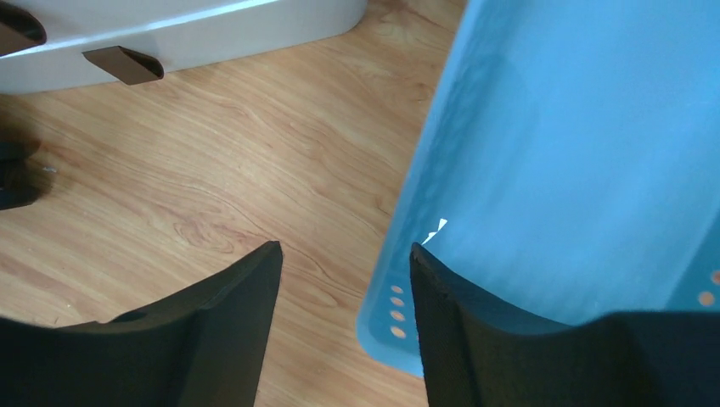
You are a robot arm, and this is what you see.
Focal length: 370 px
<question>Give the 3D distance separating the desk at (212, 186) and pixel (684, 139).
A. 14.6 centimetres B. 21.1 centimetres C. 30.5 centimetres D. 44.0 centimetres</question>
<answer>C. 30.5 centimetres</answer>
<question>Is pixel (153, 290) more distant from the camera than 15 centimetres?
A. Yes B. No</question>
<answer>A. Yes</answer>
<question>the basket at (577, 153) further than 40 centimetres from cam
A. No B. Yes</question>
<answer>A. No</answer>
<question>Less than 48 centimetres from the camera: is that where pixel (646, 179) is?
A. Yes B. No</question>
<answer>A. Yes</answer>
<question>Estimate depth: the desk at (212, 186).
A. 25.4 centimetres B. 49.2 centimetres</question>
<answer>A. 25.4 centimetres</answer>
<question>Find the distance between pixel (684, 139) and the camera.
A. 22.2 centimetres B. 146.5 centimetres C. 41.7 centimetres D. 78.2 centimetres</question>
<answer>A. 22.2 centimetres</answer>
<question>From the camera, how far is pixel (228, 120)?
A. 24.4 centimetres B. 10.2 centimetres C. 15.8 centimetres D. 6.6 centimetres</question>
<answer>A. 24.4 centimetres</answer>
